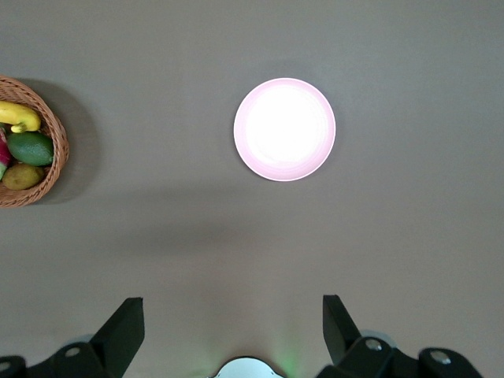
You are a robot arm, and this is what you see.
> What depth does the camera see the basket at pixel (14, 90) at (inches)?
21.9 in
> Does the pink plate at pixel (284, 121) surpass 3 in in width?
yes
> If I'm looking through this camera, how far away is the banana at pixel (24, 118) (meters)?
0.545 m
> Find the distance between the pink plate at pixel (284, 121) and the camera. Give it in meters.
0.608 m
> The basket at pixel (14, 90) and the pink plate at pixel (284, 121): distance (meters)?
0.507 m
